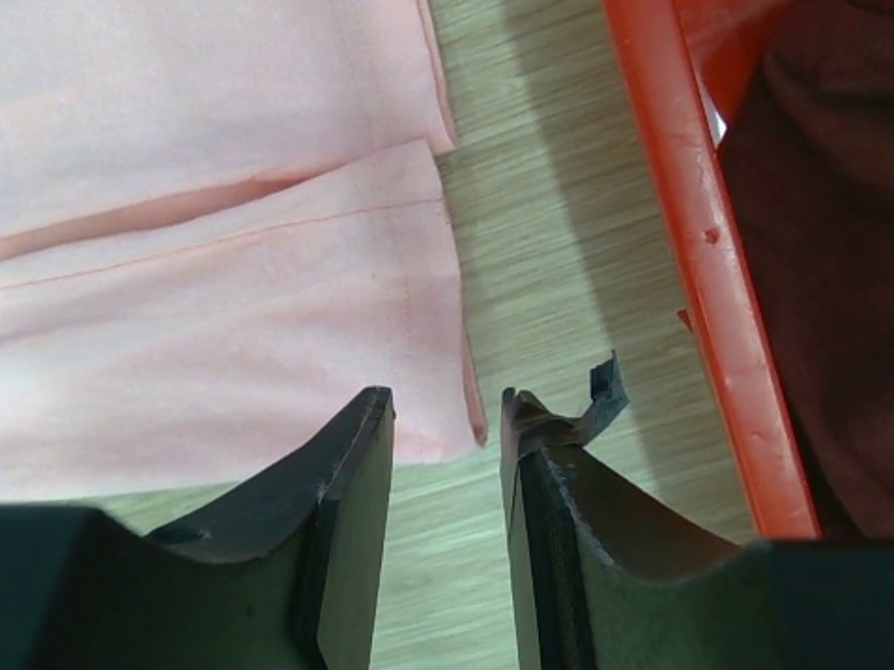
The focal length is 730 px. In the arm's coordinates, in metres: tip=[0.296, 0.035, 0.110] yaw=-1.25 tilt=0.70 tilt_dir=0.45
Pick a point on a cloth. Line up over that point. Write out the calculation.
Cloth: pixel (889, 150)
Going straight down, the gripper lands at: (479, 319)
Gap right in the image: about 0.102 m
Gap up in the image: about 0.054 m
Image right, in the arm's axes = (cos(yaw), sin(yaw)) = (cos(-1.25), sin(-1.25)) = (0.315, -0.949)
Image up, in the arm's axes = (-sin(yaw), cos(yaw)) = (0.949, 0.315)
Move = gap right * image right + gap up * image up = 0.102 * (0.315, -0.949) + 0.054 * (0.949, 0.315) = (0.083, -0.080) m
New position = tip + move = (0.296, 0.035) + (0.083, -0.080) = (0.379, -0.045) m
Length of the move = sqrt(0.083^2 + (-0.080)^2) = 0.115 m
Already lined up (within 0.02 m)? 0.115 >= 0.02, so no
